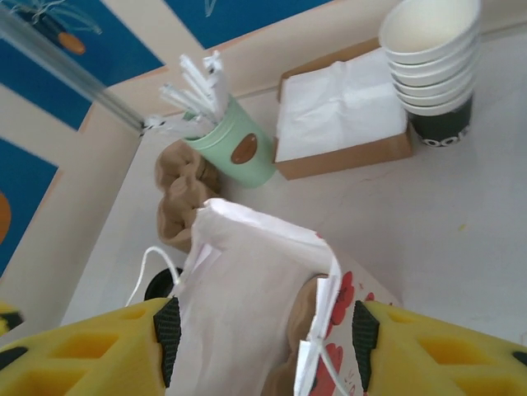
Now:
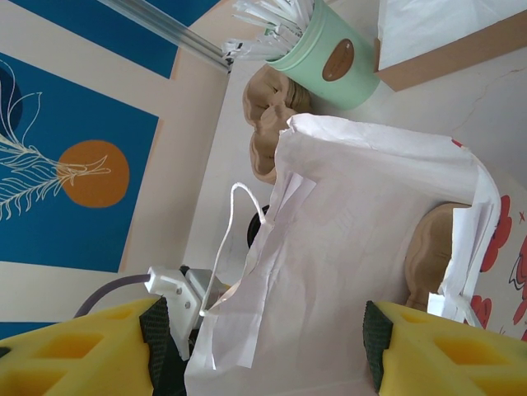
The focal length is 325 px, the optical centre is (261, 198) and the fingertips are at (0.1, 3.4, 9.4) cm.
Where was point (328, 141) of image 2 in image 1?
[234, 221]
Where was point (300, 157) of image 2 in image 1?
[211, 231]
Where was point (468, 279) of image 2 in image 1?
[325, 327]
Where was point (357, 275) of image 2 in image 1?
[249, 334]
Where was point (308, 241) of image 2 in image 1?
[210, 302]
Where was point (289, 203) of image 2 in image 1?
[199, 268]
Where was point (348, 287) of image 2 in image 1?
[240, 345]
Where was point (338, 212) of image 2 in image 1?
[236, 278]
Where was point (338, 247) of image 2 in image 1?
[234, 309]
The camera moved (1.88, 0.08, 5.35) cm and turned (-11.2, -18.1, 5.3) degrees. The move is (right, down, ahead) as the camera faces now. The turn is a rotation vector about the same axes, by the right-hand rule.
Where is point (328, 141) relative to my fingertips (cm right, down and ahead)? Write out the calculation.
In image 1: (234, 221)
Lens distortion: small
With the camera's turn undone = (234, 221) rotated by (11.2, 18.1, -5.3) degrees = (338, 154)
Disparity in y = 154 − 141 = 13 px
Pixels from centre = 154 − 198 = -44 px
Depth = (focal length × move down − pixels from centre × move ahead) ÷ disparity = (325 × 0.08 − (-44) × 5.35) ÷ 13 = (26 − (-235.4)) ÷ 13 = 261.4 ÷ 13 = 20.1 cm
Right of the camera = (x − centre x) × depth ÷ focal length = (328 − 261) × 20.1 ÷ 325 = 4.1 cm
Down from the camera = (y − centre y) × depth ÷ focal length = (141 − 198) × 20.1 ÷ 325 = -3.5 cm
From the fingertips = (right, down, depth) − fingertips = (4.1, -3.5, 20.1) − (0.1, 3.4, 9.4) = (4.0, -6.9, 10.7) cm
Would closing now pinch that exact spot? no
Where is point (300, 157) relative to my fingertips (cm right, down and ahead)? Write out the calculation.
In image 1: (211, 231)
Lens distortion: small
With the camera's turn undone = (211, 231) rotated by (11.2, 18.1, -5.3) degrees = (315, 166)
Disparity in x = 315 − 300 = 15 px
Pixels from centre = 315 − 261 = 54 px
Depth = (focal length × move right − pixels from centre × move ahead) ÷ disparity = (325 × 1.88 − 54 × 5.35) ÷ 15 = (611 − 288.9) ÷ 15 = 322.1 ÷ 15 = 21.5 cm
Right of the camera = (x − centre x) × depth ÷ focal length = (300 − 261) × 21.5 ÷ 325 = 2.6 cm
Down from the camera = (y − centre y) × depth ÷ focal length = (157 − 198) × 21.5 ÷ 325 = -2.7 cm
From the fingertips = (right, down, depth) − fingertips = (2.6, -2.7, 21.5) − (0.1, 3.4, 9.4) = (2.5, -6.1, 12.1) cm
Would closing now pinch that exact spot? no
